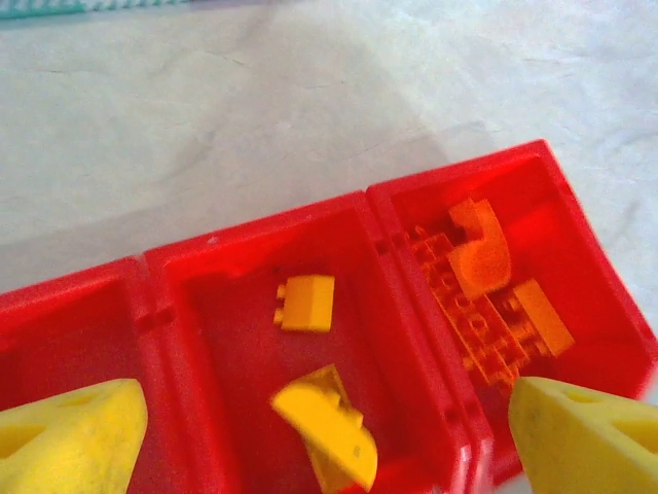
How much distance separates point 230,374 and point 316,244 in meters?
0.098

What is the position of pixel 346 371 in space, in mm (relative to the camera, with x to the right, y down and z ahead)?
(16, 79, 261)

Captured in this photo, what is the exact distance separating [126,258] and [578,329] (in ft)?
0.873

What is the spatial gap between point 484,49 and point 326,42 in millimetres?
146

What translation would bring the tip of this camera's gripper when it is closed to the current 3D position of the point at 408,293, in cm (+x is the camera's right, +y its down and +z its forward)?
(4.3, -1.2, 11.4)

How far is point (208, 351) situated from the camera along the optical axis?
250mm

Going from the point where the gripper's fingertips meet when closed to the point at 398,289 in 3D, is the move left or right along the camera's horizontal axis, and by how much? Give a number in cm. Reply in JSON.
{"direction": "right", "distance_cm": 3.8}

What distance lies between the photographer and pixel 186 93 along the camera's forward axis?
12.41 inches

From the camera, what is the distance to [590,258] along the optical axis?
230mm

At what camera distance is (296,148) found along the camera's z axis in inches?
12.27

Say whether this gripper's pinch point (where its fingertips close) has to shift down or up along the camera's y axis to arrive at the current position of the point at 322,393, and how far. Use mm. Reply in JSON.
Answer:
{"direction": "down", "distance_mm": 40}

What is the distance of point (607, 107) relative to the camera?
1.192ft

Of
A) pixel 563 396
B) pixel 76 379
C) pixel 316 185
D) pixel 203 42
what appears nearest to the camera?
pixel 563 396

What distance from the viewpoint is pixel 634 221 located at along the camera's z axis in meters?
0.330

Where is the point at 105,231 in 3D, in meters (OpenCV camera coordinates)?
(-0.149, -0.012, 0.275)

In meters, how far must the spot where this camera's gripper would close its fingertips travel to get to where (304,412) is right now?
0.120

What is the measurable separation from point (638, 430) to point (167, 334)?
0.173 metres

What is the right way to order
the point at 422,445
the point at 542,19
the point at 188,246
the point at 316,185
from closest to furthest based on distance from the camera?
1. the point at 188,246
2. the point at 422,445
3. the point at 316,185
4. the point at 542,19

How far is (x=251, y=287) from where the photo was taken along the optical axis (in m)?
0.271

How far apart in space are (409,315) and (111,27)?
12.93 inches

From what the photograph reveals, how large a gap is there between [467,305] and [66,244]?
0.268 m

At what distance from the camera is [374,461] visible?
0.202 metres

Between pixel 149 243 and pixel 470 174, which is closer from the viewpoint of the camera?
pixel 470 174

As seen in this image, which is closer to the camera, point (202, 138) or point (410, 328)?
point (410, 328)

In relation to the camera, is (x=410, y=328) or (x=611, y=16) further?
(x=611, y=16)

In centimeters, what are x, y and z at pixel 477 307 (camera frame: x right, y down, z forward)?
(9.9, 3.7, 25.7)

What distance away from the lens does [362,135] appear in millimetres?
322
